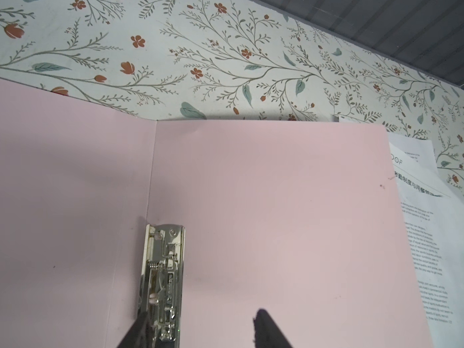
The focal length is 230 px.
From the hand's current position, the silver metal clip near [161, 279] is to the left.
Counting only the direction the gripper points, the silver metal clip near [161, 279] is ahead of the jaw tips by 0.07 m.
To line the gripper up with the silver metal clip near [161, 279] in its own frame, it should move 0.03 m left and 0.05 m down.
